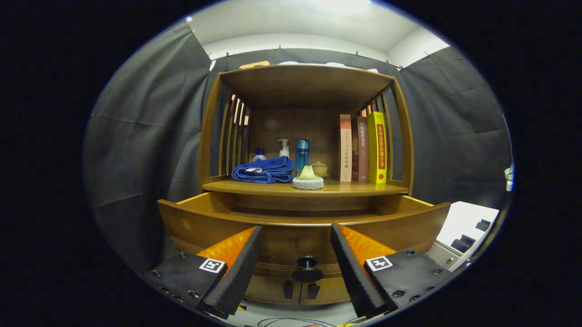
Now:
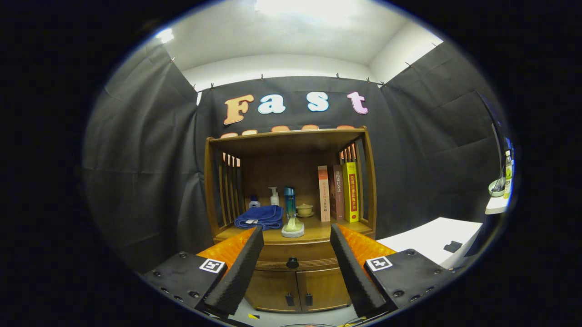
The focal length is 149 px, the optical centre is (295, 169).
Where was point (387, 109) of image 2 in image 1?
[406, 89]
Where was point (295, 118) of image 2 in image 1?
hidden
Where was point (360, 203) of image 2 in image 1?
[389, 160]
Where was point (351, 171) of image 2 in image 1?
[379, 121]
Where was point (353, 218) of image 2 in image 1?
[380, 178]
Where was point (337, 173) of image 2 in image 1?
[361, 124]
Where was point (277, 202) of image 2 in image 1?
[287, 156]
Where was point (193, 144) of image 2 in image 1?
[201, 105]
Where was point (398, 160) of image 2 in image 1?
[416, 139]
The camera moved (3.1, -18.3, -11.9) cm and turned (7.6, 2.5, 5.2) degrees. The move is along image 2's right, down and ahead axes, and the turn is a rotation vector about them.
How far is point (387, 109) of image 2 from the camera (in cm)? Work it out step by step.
In image 1: (406, 89)
Lens distortion: too large to triangulate
Estimated depth ~ 145.5 cm
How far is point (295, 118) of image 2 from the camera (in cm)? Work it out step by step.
In image 1: hidden, so can't triangulate
Estimated depth ~ 139.9 cm
